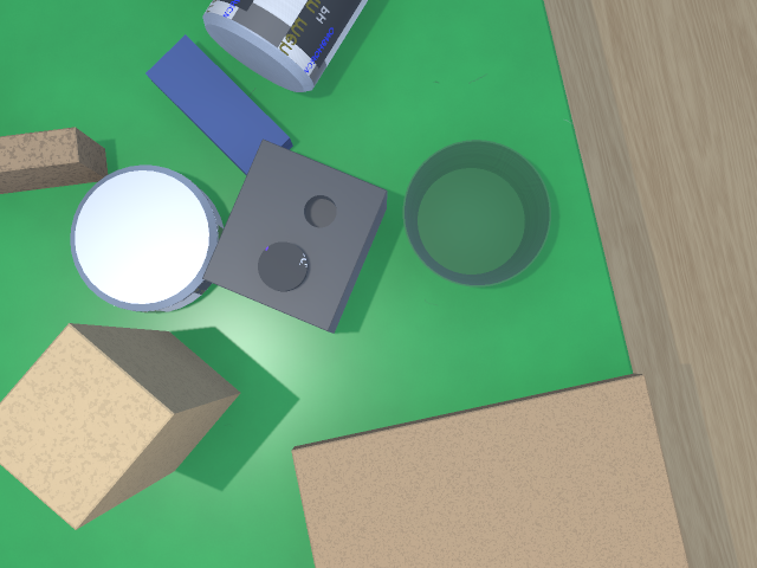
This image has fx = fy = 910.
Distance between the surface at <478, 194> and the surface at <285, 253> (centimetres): 14
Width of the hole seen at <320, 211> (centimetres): 2
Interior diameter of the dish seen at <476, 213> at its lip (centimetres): 8
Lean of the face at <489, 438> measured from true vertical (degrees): 90
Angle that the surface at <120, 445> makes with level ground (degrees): 0
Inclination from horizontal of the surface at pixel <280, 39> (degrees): 25
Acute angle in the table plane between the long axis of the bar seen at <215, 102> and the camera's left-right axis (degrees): 45
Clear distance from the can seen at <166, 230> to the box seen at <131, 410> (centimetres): 1
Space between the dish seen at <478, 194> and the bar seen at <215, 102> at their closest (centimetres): 8
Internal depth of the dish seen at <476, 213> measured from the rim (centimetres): 3
